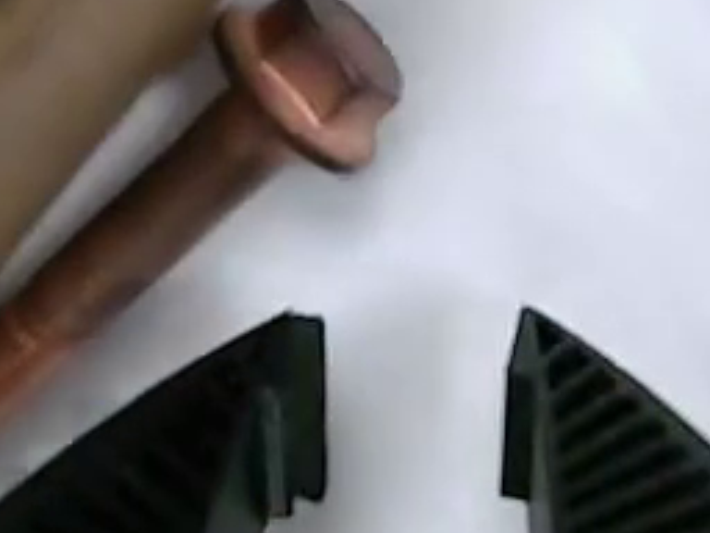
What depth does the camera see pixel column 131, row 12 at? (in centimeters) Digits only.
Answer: 10.6
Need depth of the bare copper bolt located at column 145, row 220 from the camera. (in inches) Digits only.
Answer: 5.2
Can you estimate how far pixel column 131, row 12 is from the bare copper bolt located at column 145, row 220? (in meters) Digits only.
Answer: 0.032
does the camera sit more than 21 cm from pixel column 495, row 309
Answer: No
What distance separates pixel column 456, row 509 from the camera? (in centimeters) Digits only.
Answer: 14.7
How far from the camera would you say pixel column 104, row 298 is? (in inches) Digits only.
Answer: 5.4
